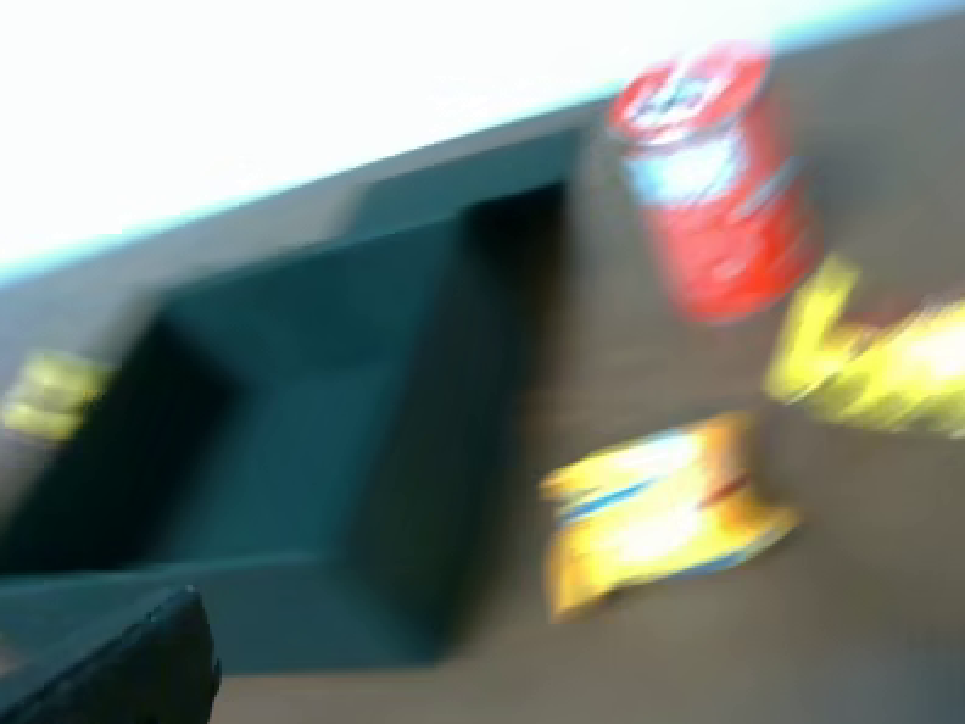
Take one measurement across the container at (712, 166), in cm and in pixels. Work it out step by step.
Physical size ~ 11.6 cm
Edges: (678, 57), (753, 309)
Size in the image = sqrt((753 - 678)**2 + (309 - 57)**2) = 263 px
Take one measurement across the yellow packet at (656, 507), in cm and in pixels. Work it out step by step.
Physical size ~ 5.1 cm
Edges: (636, 439), (677, 574)
Size in the image = sqrt((677 - 636)**2 + (574 - 439)**2) = 141 px
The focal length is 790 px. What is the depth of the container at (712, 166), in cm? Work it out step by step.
Depth = focal length * physical size / size in the image = 790 * 11.6 / 263 = 34.8 cm
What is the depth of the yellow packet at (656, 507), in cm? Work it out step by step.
Depth = focal length * physical size / size in the image = 790 * 5.1 / 141 = 28.6 cm
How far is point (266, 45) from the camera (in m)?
0.645
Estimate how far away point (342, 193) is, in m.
0.670
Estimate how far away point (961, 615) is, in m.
0.232
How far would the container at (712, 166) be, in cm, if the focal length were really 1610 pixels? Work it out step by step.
Depth = focal length * physical size / size in the image = 1610 * 11.6 / 263 = 71.0 cm
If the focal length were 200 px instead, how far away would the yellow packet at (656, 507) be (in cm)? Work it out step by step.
Depth = focal length * physical size / size in the image = 200 * 5.1 / 141 = 7.2 cm
